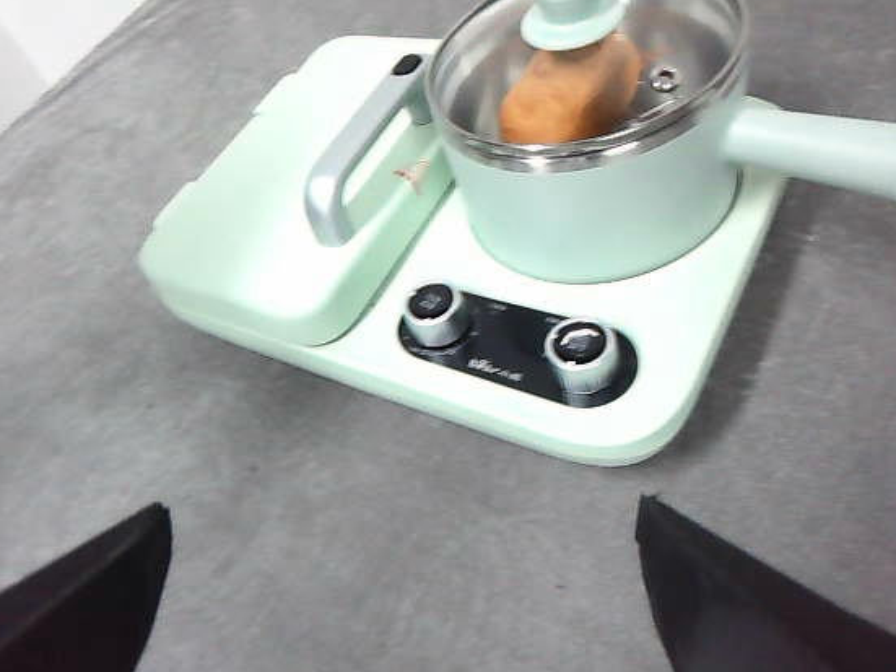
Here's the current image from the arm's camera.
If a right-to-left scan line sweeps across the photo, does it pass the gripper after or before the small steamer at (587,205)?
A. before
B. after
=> B
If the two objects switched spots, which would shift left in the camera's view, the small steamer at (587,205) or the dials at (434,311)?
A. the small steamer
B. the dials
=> A
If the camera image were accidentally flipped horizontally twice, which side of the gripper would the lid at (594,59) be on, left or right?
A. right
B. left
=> A
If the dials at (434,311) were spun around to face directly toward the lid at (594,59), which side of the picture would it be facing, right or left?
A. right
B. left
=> A
